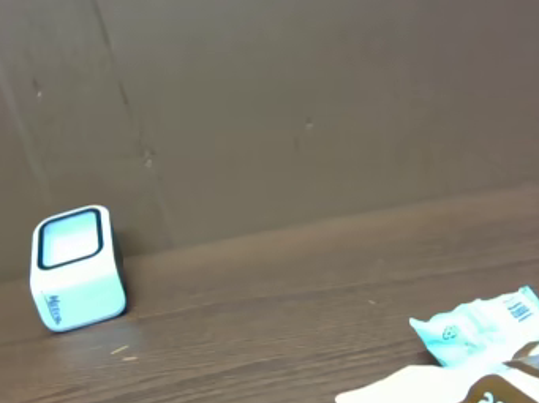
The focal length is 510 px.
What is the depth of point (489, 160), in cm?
57.8
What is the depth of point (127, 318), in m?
0.533
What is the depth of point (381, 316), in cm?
42.3
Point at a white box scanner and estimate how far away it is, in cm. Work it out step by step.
Location: (76, 272)
Endpoints: (30, 280), (118, 257)
Size in pixels = √((118 - 30)² + (280 - 257)²) = 91 px
True size ≈ 9.4 cm
Depth = focal length × true size / size in pixels = 510 × 9.4 / 91 = 52.7 cm
